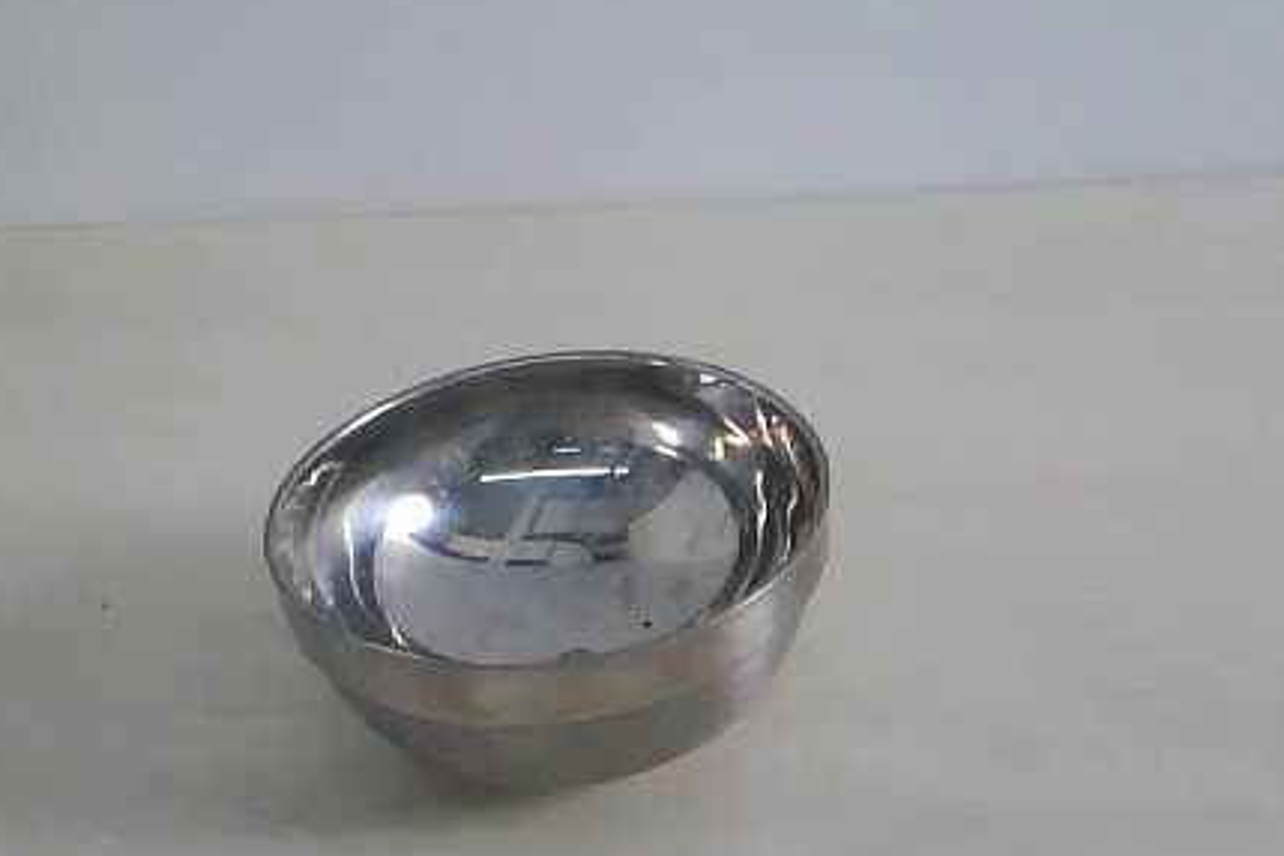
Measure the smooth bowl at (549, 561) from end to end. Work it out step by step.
Physical size ≈ 13.3 cm
Edge pixels: (270, 571), (821, 571)
Apparent size = 821 − 270 = 551 px
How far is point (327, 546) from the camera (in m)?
0.379
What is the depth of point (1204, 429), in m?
0.492
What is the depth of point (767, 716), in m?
0.393
